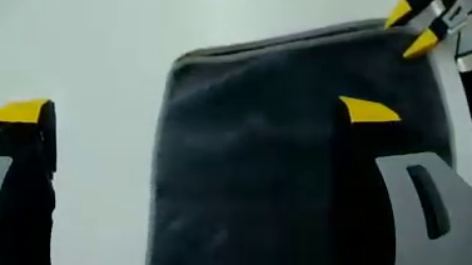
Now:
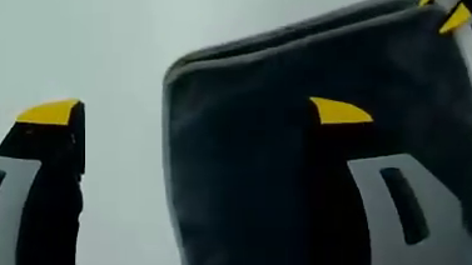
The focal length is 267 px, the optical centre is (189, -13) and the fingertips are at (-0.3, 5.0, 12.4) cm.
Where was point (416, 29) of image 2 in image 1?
[382, 48]
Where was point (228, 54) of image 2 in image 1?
[219, 54]
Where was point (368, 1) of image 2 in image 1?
[343, 24]
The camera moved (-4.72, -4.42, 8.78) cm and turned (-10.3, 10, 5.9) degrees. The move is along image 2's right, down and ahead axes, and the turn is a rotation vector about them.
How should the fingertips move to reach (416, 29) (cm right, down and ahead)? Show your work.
Same point in image 1: (382, 48)
Lens distortion: too large to triangulate
Depth by eye ≈ 19.9 cm
Right of the camera ≈ 23.6 cm
Down from the camera ≈ 4.4 cm
Offset = (right, down, depth) − fingertips = (23.6, 4.4, 19.9) − (-0.3, 5.0, 12.4) = (23.9, -0.6, 7.5) cm
Between the fingers? no
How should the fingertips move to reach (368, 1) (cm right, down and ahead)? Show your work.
Same point in image 1: (343, 24)
Lens distortion: too large to triangulate
Depth by eye ≈ 24.0 cm
Right of the camera ≈ 19.3 cm
Down from the camera ≈ 1.6 cm
Offset = (right, down, depth) − fingertips = (19.3, 1.6, 24.0) − (-0.3, 5.0, 12.4) = (19.6, -3.4, 11.6) cm
Between the fingers? no
